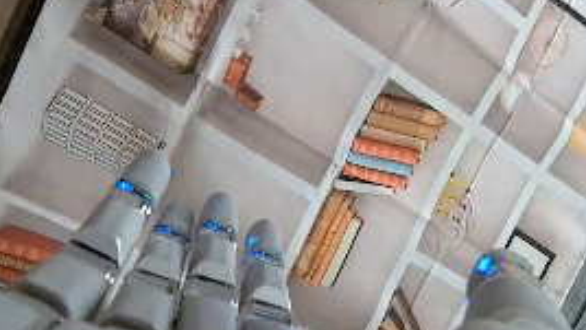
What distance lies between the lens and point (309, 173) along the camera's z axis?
65.9cm

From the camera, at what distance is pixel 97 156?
60.7 centimetres

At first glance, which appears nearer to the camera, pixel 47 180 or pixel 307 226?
pixel 47 180

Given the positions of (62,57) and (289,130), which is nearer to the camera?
(62,57)

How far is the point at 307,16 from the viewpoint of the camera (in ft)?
2.15

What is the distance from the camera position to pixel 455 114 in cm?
71.1

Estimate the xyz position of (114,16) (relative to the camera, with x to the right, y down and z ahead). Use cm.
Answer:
(-20.3, -15.3, 58.6)

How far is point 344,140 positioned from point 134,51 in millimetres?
284

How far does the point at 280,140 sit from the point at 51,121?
276 millimetres

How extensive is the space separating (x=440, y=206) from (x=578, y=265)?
0.28m

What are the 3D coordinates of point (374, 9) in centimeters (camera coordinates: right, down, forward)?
(10.9, -18.5, 67.0)

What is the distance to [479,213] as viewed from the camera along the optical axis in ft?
2.39

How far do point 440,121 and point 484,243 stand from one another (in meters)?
0.19

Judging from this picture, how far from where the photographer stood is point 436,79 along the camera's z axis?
69.8 centimetres

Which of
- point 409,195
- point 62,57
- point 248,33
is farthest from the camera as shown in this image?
point 409,195

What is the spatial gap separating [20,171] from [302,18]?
15.11 inches

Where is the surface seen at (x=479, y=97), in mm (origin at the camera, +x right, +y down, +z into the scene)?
(270, -87, 714)

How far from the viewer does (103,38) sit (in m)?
0.59

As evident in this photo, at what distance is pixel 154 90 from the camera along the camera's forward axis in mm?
610

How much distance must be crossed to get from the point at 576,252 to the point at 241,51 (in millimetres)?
607

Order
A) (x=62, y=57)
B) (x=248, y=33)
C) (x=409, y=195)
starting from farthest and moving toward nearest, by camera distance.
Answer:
1. (x=409, y=195)
2. (x=248, y=33)
3. (x=62, y=57)

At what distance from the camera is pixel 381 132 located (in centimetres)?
69.1
